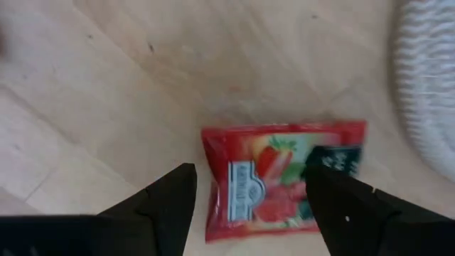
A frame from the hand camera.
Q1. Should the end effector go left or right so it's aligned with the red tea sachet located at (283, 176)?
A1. right

